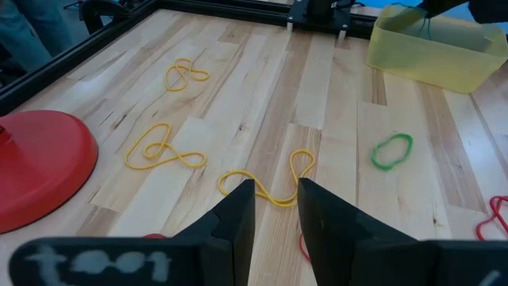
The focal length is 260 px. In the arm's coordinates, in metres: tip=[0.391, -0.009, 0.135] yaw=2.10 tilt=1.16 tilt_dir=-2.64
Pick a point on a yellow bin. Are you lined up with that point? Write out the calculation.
Yellow bin: pixel (447, 56)
Going straight down, the gripper lands: below the image
Offset right in the image: about 0.280 m
Offset up in the image: about 0.306 m
Image right, in the arm's axes = (cos(yaw), sin(yaw)) = (cos(2.10), sin(2.10)) = (-0.505, 0.863)
Image up, in the arm's axes = (-sin(yaw), cos(yaw)) = (-0.863, -0.505)
Move = offset right * image right + offset up * image up = 0.280 * (-0.505, 0.863) + 0.306 * (-0.863, -0.505) = (-0.405, 0.087) m
New position = tip + move = (0.391, -0.009) + (-0.405, 0.087) = (-0.014, 0.078) m
Length of the move = sqrt((-0.405)^2 + 0.087^2) = 0.414 m
Lined up (within 0.02 m)? 0.414 >= 0.02, so no
